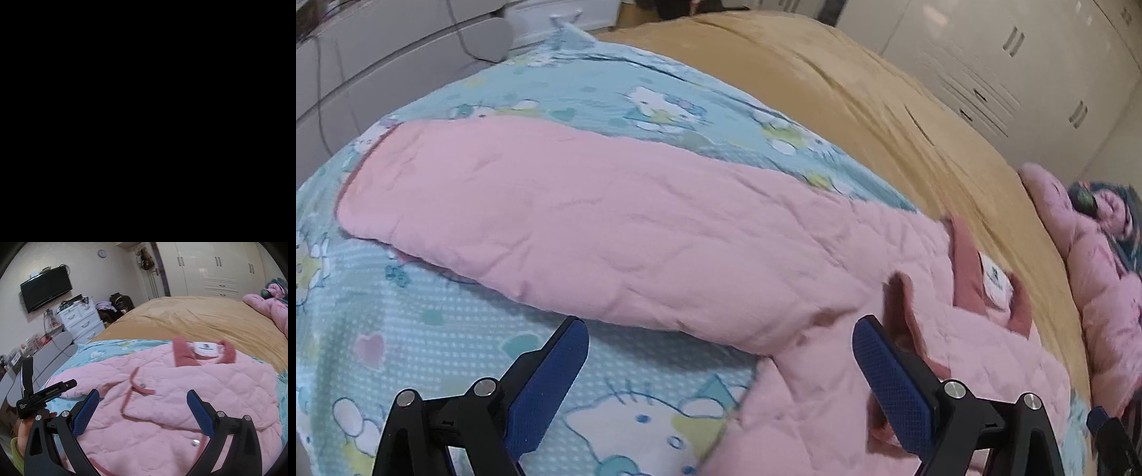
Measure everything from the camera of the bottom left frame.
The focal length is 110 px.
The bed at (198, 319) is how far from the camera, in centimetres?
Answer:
about 60.8 centimetres
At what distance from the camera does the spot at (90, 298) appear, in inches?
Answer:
about 50.6 inches
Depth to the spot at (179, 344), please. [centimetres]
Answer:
about 36.0 centimetres
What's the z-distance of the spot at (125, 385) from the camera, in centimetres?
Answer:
about 29.2 centimetres
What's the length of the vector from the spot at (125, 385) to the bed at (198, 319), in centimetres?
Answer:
about 60.6 centimetres
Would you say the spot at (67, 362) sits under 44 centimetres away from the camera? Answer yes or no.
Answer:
no
